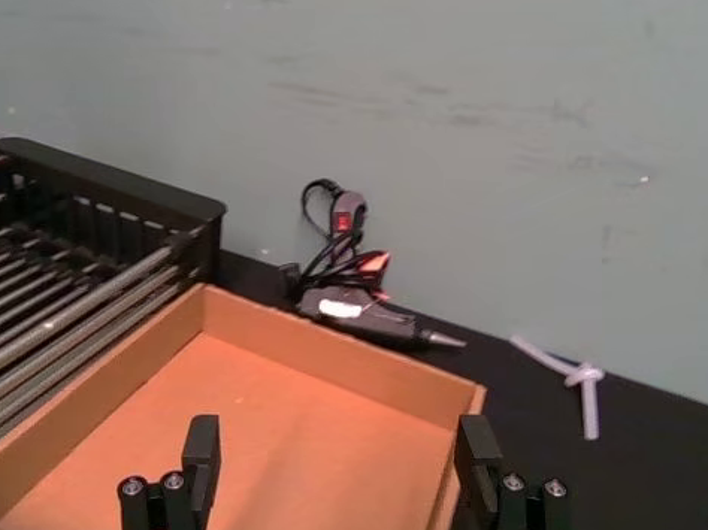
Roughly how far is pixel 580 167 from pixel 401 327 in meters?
0.163

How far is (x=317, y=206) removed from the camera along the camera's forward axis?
0.478 metres

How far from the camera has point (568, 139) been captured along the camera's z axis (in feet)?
1.287

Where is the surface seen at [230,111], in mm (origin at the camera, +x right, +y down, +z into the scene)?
(-100, -125, 471)

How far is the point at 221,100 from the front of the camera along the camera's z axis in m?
0.470

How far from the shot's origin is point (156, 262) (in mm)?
354

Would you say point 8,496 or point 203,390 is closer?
point 8,496

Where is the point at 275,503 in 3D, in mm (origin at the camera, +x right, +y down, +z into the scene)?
(-41, 126, 308)

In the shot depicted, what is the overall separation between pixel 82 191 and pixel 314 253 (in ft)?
0.621

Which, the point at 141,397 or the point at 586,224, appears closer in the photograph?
the point at 141,397

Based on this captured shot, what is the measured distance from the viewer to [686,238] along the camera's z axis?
1.295 ft

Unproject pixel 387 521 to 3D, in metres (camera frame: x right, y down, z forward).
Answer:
(0.017, 0.135, 0.310)

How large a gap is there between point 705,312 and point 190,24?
431 millimetres

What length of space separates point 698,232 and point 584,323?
3.90 inches

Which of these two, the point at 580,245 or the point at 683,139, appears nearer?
the point at 683,139

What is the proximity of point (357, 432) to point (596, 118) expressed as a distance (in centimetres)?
24.9

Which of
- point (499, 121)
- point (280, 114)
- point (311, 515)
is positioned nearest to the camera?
point (311, 515)

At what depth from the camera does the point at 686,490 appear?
14.37 inches

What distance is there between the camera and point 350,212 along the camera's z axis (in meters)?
0.443

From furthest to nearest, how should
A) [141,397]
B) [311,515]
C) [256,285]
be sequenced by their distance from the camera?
1. [256,285]
2. [141,397]
3. [311,515]

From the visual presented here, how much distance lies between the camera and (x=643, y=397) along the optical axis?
0.437m

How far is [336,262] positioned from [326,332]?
0.073 m

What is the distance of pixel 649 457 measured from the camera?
38.4 centimetres
